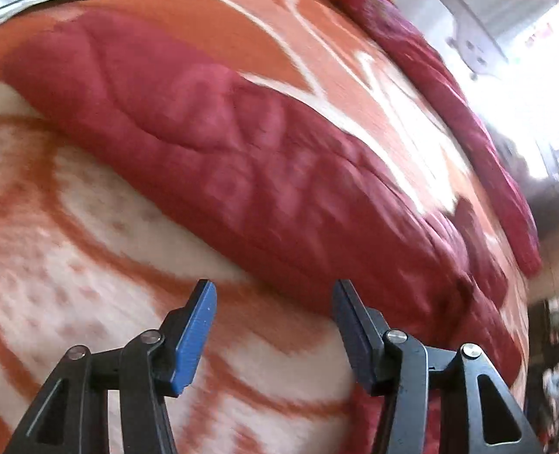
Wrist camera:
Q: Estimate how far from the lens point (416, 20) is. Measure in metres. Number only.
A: 0.91
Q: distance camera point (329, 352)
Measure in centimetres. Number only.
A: 19
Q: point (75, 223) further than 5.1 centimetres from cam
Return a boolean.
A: True
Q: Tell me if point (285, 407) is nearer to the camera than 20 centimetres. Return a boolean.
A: True
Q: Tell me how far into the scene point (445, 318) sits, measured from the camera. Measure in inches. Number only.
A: 8
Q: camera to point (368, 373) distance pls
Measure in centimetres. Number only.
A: 7
